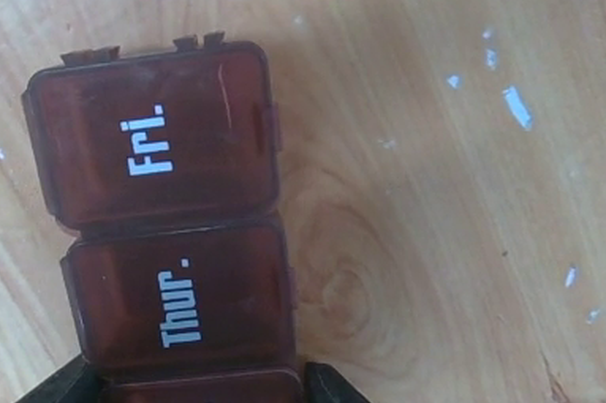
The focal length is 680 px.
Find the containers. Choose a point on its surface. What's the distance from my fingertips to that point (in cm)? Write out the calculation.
Where the fingertips would meet: at (206, 370), depth ≈ 14.9 cm
Containers: at (179, 214), depth ≈ 11.3 cm
Ahead = object depth - fingertip depth = 11.3 - 14.9 = -3.6 cm
Right of the fingertips ≈ -0.3 cm
Down from the fingertips ≈ -3.0 cm
Straight-line distance = √(ahead² + right² + down²) = √((-3.6)² + (-0.3)² + (-3.0)²) = 4.7 cm
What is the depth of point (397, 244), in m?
0.14
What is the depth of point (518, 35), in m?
0.12
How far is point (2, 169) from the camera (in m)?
0.14
